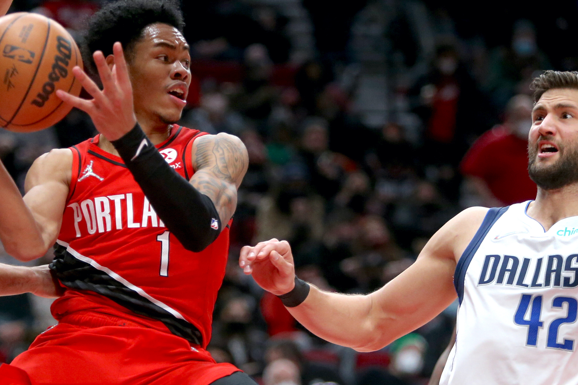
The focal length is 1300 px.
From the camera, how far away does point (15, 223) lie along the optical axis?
14.1 feet

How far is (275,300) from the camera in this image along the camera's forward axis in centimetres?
1245

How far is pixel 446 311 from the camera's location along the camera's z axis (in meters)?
12.6

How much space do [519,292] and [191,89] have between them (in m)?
12.0

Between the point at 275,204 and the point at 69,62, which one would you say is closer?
the point at 69,62

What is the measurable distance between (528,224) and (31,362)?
1797 mm

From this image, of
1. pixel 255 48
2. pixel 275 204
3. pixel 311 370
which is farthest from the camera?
pixel 255 48

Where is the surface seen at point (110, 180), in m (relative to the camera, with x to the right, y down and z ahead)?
(-0.66, -0.05, 4.78)

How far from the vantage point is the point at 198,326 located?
15.5 ft

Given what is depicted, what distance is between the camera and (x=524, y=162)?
1302 cm

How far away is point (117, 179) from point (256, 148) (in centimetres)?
1009

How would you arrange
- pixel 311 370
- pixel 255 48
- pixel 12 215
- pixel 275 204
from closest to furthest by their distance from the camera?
pixel 12 215 → pixel 311 370 → pixel 275 204 → pixel 255 48

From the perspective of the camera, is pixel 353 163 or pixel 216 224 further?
pixel 353 163

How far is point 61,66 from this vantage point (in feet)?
14.2

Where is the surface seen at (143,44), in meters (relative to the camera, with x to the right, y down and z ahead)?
(-0.55, -0.56, 4.89)

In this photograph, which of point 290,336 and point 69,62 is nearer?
point 69,62

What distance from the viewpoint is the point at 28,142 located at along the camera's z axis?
14073mm

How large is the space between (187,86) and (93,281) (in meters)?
0.84

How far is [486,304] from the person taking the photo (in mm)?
4431

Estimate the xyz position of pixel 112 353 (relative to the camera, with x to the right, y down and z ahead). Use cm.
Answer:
(-61, 56, 448)

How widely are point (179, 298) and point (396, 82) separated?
1366 cm

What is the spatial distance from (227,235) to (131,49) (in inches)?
31.4

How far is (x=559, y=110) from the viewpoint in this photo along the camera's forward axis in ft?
15.0
